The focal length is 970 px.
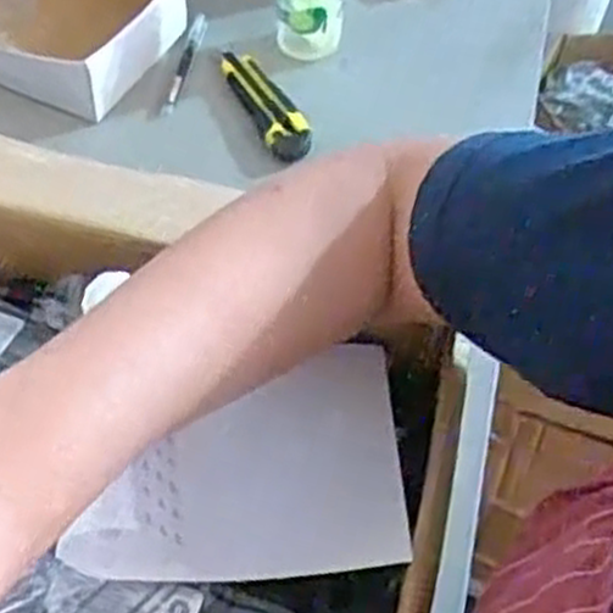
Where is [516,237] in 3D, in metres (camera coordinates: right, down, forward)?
(0.079, -0.027, 0.377)

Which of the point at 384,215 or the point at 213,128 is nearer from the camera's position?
the point at 384,215

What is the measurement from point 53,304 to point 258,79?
0.441 m

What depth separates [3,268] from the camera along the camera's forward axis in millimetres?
528

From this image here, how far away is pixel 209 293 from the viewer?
0.369 m

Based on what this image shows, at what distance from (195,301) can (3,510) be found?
11.1 cm

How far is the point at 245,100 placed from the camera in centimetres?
86.3

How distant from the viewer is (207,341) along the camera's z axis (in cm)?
35.7

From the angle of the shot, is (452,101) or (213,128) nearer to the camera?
(213,128)

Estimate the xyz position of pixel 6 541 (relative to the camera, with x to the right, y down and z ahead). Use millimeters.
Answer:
(-89, 70, 287)

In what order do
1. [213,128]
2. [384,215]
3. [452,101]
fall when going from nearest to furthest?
[384,215]
[213,128]
[452,101]

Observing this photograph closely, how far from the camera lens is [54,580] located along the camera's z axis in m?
0.391

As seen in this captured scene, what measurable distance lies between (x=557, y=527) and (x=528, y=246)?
0.110 metres

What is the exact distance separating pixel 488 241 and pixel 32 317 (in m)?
0.243

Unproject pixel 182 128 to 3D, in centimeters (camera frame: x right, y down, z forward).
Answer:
(-11.0, -15.7, 84.7)

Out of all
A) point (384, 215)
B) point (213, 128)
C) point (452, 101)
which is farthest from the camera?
point (452, 101)

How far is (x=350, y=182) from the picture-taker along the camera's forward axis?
0.412 m

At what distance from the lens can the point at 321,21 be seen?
2.922 ft

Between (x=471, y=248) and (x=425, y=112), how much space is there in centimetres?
63.4

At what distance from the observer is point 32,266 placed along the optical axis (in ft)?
1.687

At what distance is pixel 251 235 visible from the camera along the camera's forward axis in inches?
15.32

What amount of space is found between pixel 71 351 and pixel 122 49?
20.82 inches
